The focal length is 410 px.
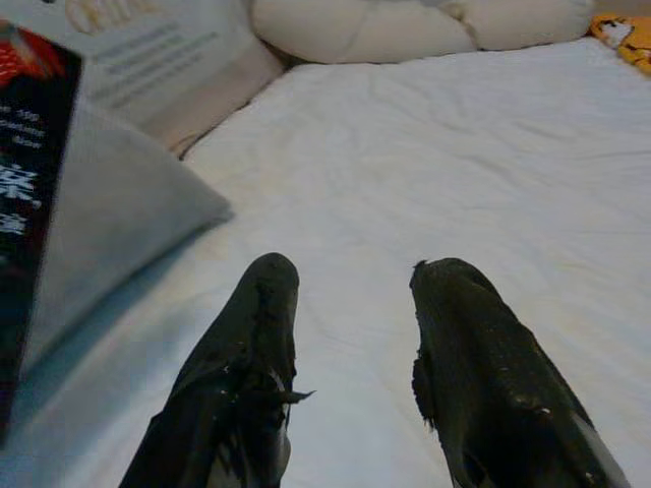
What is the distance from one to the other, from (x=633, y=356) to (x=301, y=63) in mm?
933

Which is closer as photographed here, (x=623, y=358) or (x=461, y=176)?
(x=623, y=358)

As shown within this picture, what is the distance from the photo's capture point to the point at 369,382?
0.274 meters

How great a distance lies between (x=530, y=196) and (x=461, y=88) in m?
0.370

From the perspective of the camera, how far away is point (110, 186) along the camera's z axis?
13.49 inches

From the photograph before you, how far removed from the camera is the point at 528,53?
83.8 cm

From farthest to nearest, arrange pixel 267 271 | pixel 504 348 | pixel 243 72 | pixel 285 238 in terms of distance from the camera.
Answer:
pixel 243 72
pixel 285 238
pixel 267 271
pixel 504 348

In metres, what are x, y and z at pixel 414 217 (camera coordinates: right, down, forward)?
(0.093, -0.026, 0.426)

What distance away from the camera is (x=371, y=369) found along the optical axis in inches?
11.10

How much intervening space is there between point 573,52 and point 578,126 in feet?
1.228

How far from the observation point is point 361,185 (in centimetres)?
49.3

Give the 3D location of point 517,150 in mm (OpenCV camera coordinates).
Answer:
(240, -114, 513)

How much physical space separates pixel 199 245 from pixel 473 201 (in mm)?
291

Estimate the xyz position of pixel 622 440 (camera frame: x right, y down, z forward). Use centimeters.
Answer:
(16.3, 10.8, 22.8)

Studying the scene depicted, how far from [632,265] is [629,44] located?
65.3cm

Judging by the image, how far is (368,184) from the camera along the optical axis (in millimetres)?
493

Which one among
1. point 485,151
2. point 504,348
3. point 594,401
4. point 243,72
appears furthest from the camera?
point 243,72

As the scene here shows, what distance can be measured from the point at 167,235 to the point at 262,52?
68.0cm

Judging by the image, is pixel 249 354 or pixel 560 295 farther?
pixel 560 295

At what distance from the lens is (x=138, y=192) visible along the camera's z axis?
1.187ft

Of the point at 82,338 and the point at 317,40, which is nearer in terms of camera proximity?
the point at 82,338

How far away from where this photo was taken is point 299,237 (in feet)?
1.387

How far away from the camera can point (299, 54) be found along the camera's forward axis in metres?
0.963
